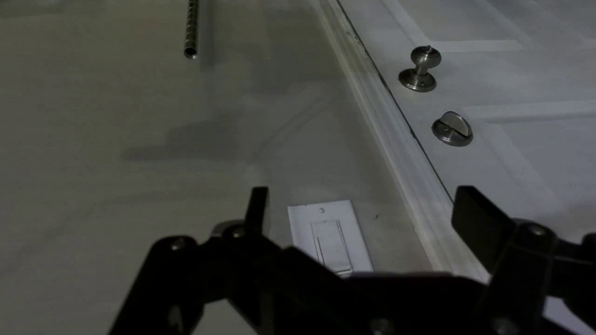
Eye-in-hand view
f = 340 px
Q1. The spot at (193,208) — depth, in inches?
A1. Roughly 15.9 in.

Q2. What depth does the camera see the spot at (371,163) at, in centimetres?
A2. 47.1 cm.

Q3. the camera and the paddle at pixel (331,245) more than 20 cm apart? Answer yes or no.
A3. Yes

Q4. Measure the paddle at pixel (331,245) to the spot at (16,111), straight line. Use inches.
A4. That's roughly 18.7 in.

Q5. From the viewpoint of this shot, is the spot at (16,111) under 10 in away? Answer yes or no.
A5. No

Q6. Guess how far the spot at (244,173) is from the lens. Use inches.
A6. It's roughly 17.5 in from the lens.

